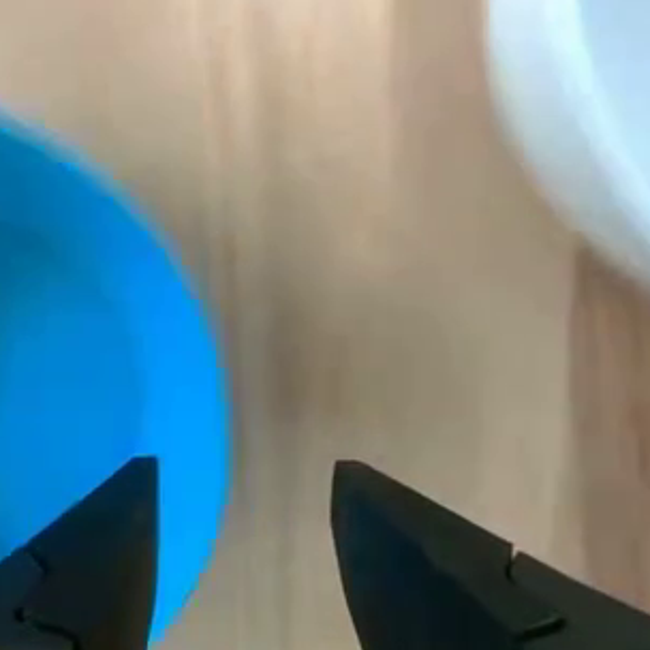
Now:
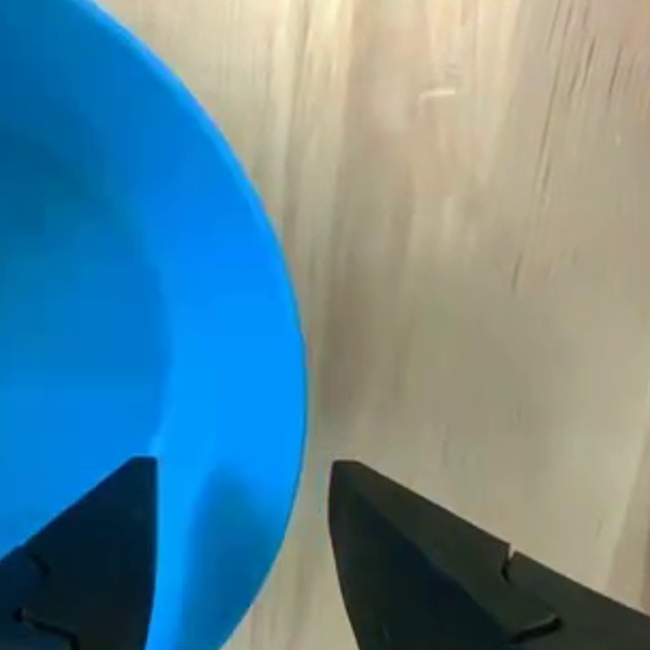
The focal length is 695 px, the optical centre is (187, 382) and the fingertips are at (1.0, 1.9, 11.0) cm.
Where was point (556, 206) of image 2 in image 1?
[448, 226]
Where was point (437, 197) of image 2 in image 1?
[349, 232]
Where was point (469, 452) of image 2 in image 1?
[409, 431]
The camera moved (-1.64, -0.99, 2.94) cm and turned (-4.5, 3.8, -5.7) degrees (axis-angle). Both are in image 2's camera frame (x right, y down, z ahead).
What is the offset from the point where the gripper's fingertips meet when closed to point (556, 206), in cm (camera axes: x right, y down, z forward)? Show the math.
Match in image 1: (448, 226)
Lens distortion: small
Corrected for the turn = (448, 226) rotated by (4.5, -3.8, 5.7) degrees = (418, 197)
Shift in x = 418 - 556 = -138 px
Pixels from centre = 418 - 187 = 231 px
Depth = (focal length * move right - pixels from centre * move ahead) / shift = (695 * (-1.64) - 231 * 2.94) / (-138) = (-1139.8 - 679.14) / (-138) = -1818.94 / (-138) = 13.2 cm
Right of the camera = (x - centre x) * depth / focal length = (556 - 187) * 13.2 / 695 = 7.0 cm
Down from the camera = (y - centre y) * depth / focal length = (206 - 382) * 13.2 / 695 = -3.3 cm
Offset = (right, down, depth) - fingertips = (7.0, -3.3, 13.2) - (1.0, 1.9, 11.0) = (6.0, -5.2, 2.2) cm
Would the fingertips close on that exact spot? no
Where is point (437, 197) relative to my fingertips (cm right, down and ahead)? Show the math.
Match in image 1: (349, 232)
Lens distortion: small
Corrected for the turn = (349, 232) rotated by (4.5, -3.8, 5.7) degrees = (321, 191)
Shift in x = 321 - 437 = -116 px
Pixels from centre = 321 - 187 = 134 px
Depth = (focal length * move right - pixels from centre * move ahead) / shift = (695 * (-1.64) - 134 * 2.94) / (-116) = (-1139.8 - 393.96) / (-116) = -1533.76 / (-116) = 13.2 cm
Right of the camera = (x - centre x) * depth / focal length = (437 - 187) * 13.2 / 695 = 4.7 cm
Down from the camera = (y - centre y) * depth / focal length = (197 - 382) * 13.2 / 695 = -3.5 cm
Offset = (right, down, depth) - fingertips = (4.7, -3.5, 13.2) - (1.0, 1.9, 11.0) = (3.7, -5.4, 2.2) cm
Would the fingertips close on that exact spot? no
